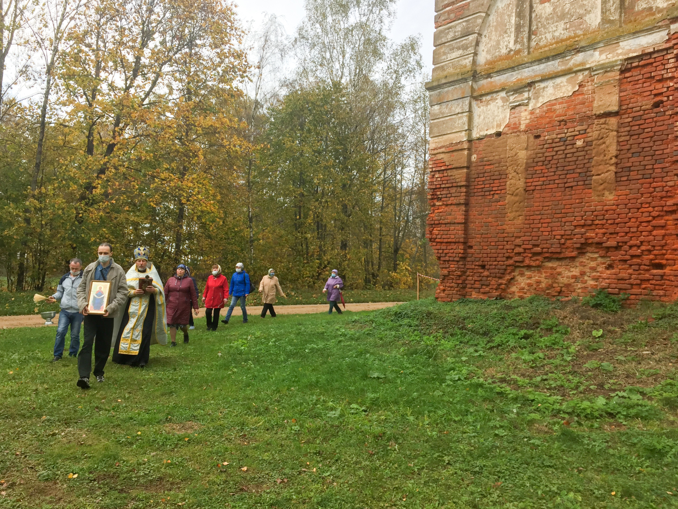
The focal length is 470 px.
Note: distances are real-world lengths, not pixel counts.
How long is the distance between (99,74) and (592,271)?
20.1 metres

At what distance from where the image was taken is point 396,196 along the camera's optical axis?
3378 cm

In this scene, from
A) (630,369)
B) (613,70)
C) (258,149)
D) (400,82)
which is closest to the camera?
(630,369)

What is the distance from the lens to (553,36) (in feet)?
31.5

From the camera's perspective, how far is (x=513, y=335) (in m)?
8.25

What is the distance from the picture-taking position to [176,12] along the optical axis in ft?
66.5

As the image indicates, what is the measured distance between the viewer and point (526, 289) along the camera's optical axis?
32.2 feet

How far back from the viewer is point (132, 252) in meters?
21.0

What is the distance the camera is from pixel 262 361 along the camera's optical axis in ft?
27.0

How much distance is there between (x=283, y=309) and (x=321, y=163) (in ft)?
39.2

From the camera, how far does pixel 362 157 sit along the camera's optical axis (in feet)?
93.8

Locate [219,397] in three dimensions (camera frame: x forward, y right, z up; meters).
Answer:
(6.25, -1.59, -1.90)

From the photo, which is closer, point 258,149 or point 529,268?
point 529,268

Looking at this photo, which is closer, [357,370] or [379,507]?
[379,507]

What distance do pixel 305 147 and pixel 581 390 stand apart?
76.3ft

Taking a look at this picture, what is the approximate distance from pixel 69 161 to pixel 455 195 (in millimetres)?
15896

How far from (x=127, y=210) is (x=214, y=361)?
44.9ft

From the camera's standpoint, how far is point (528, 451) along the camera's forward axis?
4406mm

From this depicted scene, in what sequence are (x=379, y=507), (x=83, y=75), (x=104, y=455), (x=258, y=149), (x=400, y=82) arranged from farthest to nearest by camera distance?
1. (x=400, y=82)
2. (x=258, y=149)
3. (x=83, y=75)
4. (x=104, y=455)
5. (x=379, y=507)

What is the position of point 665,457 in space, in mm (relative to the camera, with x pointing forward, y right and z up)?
(4145, 2873, -1786)

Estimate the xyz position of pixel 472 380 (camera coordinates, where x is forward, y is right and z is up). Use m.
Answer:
(6.55, 1.86, -1.76)

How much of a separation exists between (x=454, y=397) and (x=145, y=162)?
18.1 m

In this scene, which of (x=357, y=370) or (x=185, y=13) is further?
(x=185, y=13)
